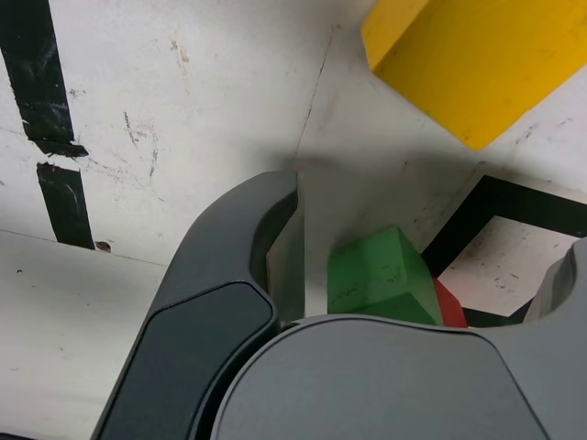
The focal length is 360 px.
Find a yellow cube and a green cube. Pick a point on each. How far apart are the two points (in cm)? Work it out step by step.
Yellow cube: at (481, 60), depth ≈ 8.4 cm
Green cube: at (381, 280), depth ≈ 15.3 cm
Difference across the image ≈ 6.4 cm
Depth difference = 15.3 − 8.4 = 6.9 cm
Total distance = √(difference across the image² + depth difference²) = √(6.4² + 6.9²) = 9.4 cm
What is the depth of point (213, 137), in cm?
14.5
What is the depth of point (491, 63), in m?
0.085
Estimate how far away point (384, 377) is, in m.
0.054
